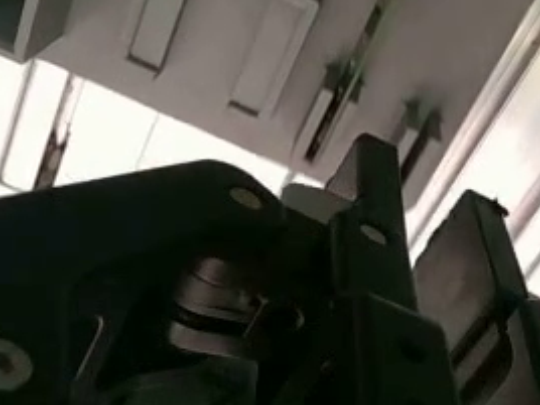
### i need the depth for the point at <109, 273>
Maybe 9.3 centimeters.

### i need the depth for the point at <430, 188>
Maybe 34.9 centimeters.

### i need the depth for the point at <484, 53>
Maybe 30.8 centimeters.

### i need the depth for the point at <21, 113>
Maybe 36.4 centimeters.

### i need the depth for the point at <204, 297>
Maybe 11.2 centimeters.

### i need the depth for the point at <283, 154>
Maybe 34.1 centimeters.

